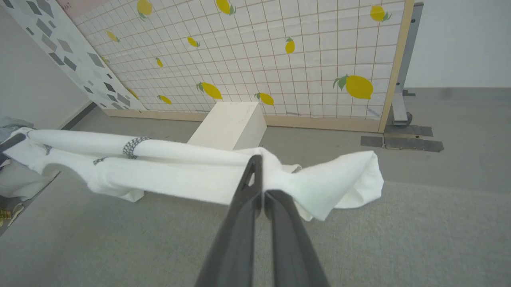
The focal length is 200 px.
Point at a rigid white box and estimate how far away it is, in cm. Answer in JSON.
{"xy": [231, 123], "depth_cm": 79.6}
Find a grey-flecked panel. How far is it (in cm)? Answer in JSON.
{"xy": [68, 52], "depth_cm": 104.5}
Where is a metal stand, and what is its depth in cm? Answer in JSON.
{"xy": [401, 99], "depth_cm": 72.3}
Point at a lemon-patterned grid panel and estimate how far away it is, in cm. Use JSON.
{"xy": [279, 59], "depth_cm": 66.0}
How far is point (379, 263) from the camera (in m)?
0.193
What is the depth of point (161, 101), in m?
1.107
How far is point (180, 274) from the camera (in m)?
0.230
